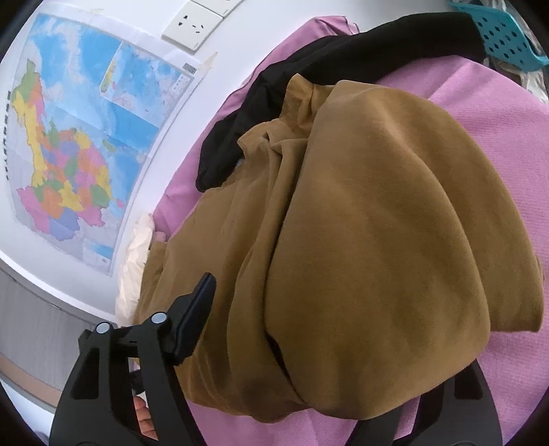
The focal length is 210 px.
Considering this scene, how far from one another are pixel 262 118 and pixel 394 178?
257 millimetres

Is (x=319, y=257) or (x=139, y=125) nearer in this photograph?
(x=319, y=257)

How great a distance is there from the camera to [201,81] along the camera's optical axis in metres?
0.314

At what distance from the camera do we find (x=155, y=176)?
1.446 ft

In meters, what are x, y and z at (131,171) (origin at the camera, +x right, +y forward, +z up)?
(-0.346, 0.414, 0.125)

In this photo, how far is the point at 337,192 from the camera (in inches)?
2.96

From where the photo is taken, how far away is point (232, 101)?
1.116 feet

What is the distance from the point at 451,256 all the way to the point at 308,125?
176 mm

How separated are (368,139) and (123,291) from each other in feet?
1.894

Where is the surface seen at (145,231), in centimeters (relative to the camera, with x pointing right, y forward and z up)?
(-32.8, 46.8, -2.1)

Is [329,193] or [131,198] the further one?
[131,198]

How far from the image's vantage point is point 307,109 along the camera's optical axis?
187 mm

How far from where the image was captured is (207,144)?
354mm

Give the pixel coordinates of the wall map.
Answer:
(79, 143)

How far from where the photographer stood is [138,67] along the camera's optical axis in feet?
0.828

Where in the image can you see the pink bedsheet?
(507,143)

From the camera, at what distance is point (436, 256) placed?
0.050 metres

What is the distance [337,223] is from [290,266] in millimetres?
23

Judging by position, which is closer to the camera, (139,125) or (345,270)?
(345,270)
